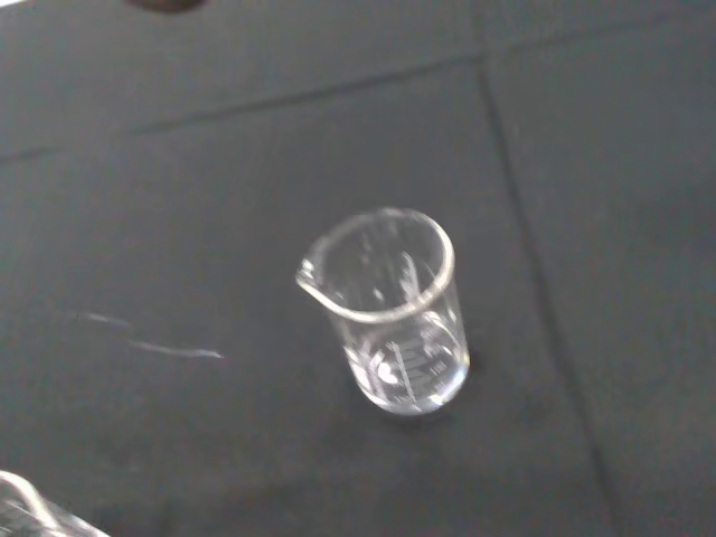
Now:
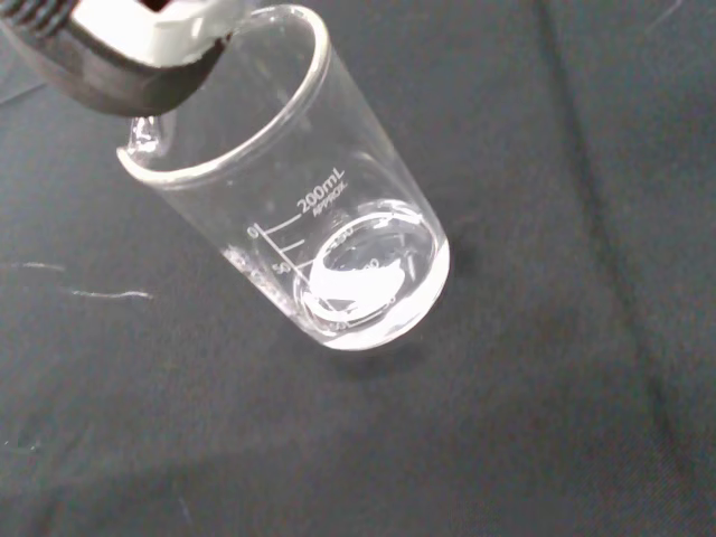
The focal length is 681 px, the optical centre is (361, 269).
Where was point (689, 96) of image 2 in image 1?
[612, 276]
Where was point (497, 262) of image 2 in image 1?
[497, 366]
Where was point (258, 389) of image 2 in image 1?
[332, 435]
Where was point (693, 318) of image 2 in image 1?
[615, 416]
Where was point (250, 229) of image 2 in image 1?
[383, 343]
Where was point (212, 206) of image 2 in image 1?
[370, 330]
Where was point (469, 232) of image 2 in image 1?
[477, 342]
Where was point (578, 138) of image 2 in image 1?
[545, 290]
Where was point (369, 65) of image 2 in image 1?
[390, 201]
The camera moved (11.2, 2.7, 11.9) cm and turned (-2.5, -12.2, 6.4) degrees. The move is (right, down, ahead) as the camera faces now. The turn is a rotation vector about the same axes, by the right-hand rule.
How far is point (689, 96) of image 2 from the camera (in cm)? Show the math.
Same point in image 1: (612, 276)
Lens distortion: small
With the camera's turn undone = (612, 276) rotated by (2.5, 12.2, -6.4) degrees = (791, 205)
Disparity in y = 205 − 96 = 109 px
Pixels from centre = 205 − 269 = -64 px
Depth = (focal length × move down − pixels from centre × move ahead) ÷ disparity = (681 × 2.7 − (-64) × 11.9) ÷ 109 = (1838.7 − (-761.6)) ÷ 109 = 2600.3 ÷ 109 = 23.9 cm
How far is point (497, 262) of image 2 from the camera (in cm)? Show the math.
Same point in image 1: (497, 366)
Lens distortion: small
With the camera's turn undone = (497, 366) rotated by (2.5, 12.2, -6.4) degrees = (665, 316)
Disparity in x = 665 − 497 = 168 px
Pixels from centre = 665 − 361 = 304 px
Depth = (focal length × move right − pixels from centre × move ahead) ÷ disparity = (681 × 11.2 − 304 × 11.9) ÷ 168 = (7627.2 − 3617.6) ÷ 168 = 4009.6 ÷ 168 = 23.9 cm
